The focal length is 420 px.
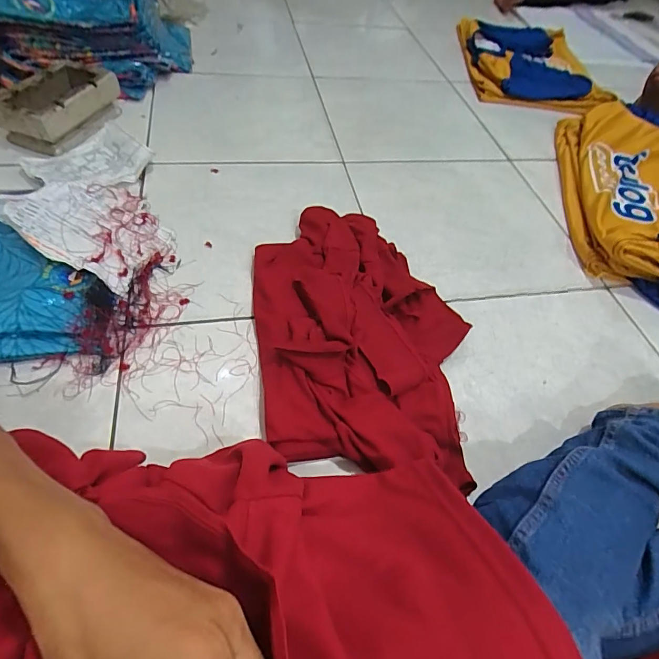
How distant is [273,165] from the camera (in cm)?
83.9

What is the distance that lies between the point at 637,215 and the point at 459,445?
563mm

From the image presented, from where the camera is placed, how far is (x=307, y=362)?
0.537 meters

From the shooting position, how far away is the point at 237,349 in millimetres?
583

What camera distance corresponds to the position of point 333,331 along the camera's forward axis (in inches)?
22.05

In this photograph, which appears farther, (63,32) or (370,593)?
(63,32)

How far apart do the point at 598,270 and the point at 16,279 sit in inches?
34.67

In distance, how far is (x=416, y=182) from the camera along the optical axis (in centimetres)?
82.5

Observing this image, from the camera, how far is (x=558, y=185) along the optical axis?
796 mm

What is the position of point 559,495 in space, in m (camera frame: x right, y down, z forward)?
(0.200, 0.144, 0.362)

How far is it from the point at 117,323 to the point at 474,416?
1.642 ft

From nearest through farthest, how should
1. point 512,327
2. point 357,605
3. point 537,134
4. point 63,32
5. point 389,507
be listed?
point 357,605 → point 389,507 → point 512,327 → point 63,32 → point 537,134

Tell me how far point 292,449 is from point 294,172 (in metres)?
0.574

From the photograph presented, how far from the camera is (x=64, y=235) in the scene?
61.2 cm

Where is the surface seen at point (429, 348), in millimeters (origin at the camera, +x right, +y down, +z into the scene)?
(136, 25, 569)

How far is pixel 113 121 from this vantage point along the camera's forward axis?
82.2 cm

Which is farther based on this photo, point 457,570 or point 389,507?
point 389,507

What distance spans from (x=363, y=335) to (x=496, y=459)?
0.233m

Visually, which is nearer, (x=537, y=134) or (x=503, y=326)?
(x=503, y=326)

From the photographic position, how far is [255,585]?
0.824 ft

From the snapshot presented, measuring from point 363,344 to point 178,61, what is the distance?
930mm

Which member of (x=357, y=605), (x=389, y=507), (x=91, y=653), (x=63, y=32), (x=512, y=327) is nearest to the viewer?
(x=91, y=653)

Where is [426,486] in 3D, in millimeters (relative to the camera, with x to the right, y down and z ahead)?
(85, 138, 366)
